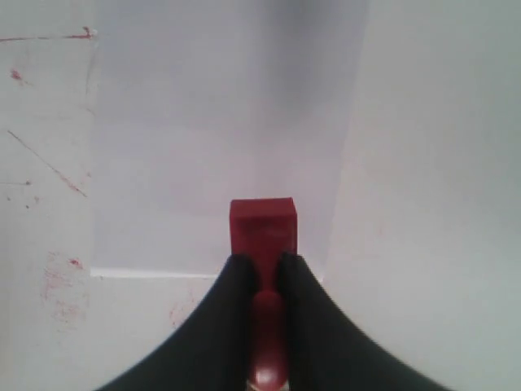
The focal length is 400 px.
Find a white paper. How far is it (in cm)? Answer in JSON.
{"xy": [223, 97], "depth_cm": 15.8}
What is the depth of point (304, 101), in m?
0.161
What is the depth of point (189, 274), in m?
0.182
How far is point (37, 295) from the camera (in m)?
0.180
